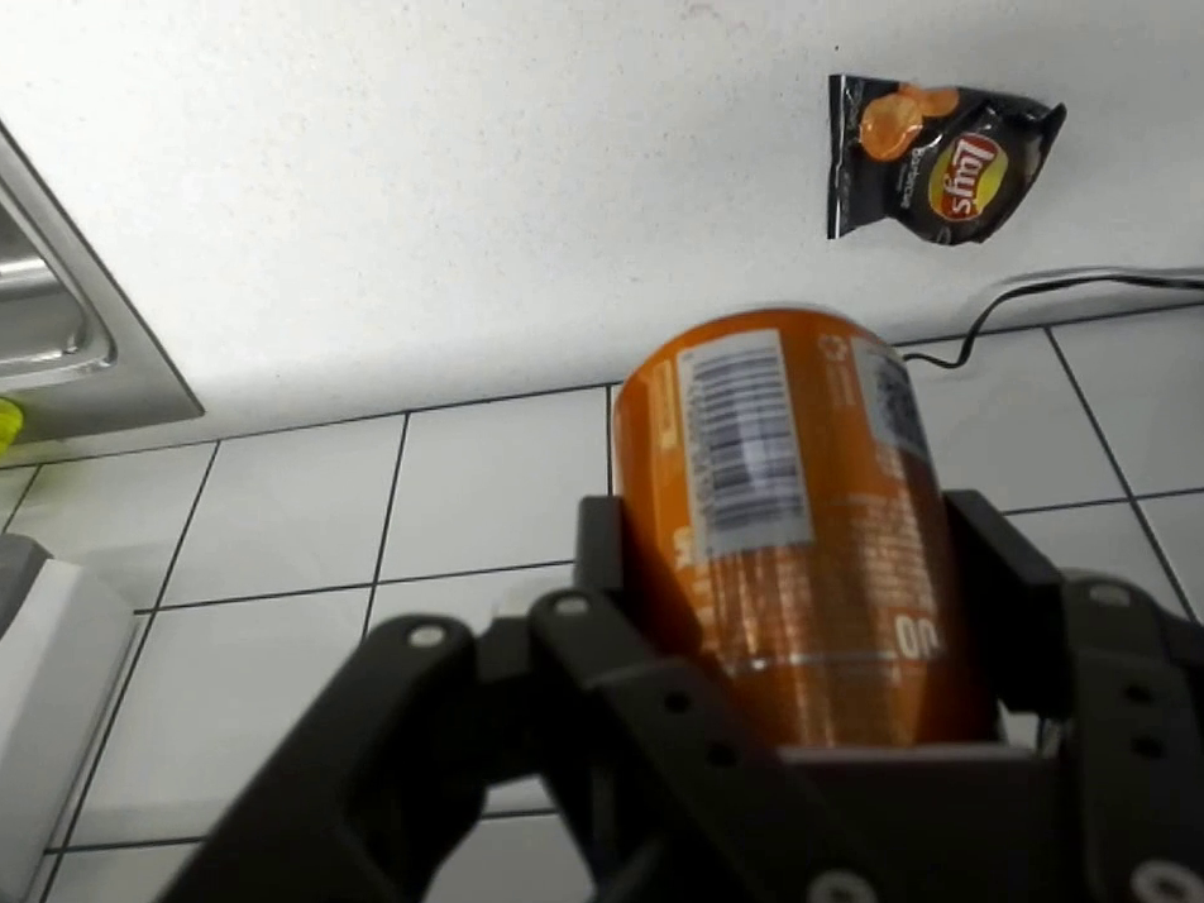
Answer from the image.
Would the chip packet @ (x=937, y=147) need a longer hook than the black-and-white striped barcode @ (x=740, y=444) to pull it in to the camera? yes
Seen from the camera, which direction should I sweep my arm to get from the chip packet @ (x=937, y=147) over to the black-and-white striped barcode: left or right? left
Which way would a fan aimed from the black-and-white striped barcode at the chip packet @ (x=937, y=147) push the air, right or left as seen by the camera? right
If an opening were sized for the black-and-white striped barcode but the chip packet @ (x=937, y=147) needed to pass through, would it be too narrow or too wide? too narrow
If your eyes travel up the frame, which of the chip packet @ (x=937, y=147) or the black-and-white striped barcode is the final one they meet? the chip packet
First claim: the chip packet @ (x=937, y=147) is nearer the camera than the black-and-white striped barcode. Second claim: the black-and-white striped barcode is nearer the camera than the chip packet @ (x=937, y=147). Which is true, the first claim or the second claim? the second claim
